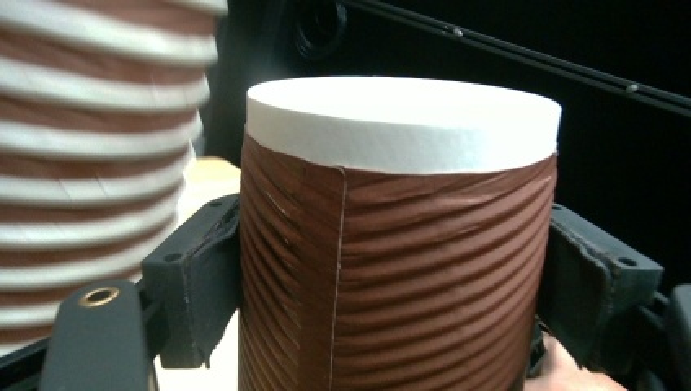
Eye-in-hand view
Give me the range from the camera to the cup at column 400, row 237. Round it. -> ~6 centimetres.
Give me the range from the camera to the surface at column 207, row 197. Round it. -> ~52 centimetres.
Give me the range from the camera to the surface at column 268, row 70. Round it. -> ~144 centimetres.
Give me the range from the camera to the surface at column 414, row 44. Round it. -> ~118 centimetres.
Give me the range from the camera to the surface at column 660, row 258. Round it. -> ~90 centimetres.
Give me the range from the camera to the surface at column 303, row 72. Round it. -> ~144 centimetres.
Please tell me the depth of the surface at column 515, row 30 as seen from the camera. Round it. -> ~101 centimetres.
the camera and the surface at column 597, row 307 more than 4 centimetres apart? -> Yes.
